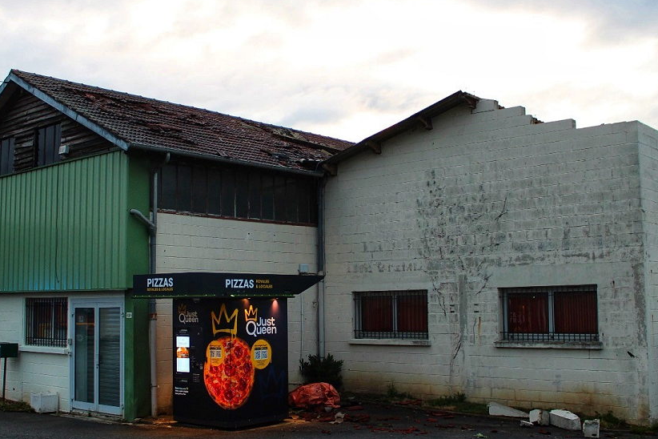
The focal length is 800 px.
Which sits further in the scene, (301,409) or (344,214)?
(344,214)

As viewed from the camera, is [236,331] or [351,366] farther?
[351,366]

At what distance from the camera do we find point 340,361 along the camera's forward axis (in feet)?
55.9

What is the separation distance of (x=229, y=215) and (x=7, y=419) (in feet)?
18.6

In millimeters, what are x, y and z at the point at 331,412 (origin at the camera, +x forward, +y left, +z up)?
(14758, -36, -3566)

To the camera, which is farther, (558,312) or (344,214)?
(344,214)

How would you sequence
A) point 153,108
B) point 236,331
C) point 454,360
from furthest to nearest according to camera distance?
point 153,108 → point 454,360 → point 236,331

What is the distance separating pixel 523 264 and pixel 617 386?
8.81ft

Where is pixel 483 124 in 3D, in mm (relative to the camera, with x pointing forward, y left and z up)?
(15514, -3002, 1840)

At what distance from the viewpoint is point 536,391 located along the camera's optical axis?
1437cm

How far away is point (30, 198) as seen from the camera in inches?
664

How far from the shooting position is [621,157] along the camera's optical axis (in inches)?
540

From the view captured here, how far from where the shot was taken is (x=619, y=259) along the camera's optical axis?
13.6 m

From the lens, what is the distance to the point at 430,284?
16113mm

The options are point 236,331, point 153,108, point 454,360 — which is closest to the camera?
point 236,331

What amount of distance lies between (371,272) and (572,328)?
4523 millimetres

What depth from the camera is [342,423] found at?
13903 mm

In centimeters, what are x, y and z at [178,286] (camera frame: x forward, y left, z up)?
(1306, 248, -110)

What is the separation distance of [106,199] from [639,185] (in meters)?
9.48

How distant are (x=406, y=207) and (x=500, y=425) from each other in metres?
5.00

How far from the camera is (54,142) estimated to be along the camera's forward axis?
54.6 ft

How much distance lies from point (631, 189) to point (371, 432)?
5.96 m

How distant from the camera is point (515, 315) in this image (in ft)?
49.3
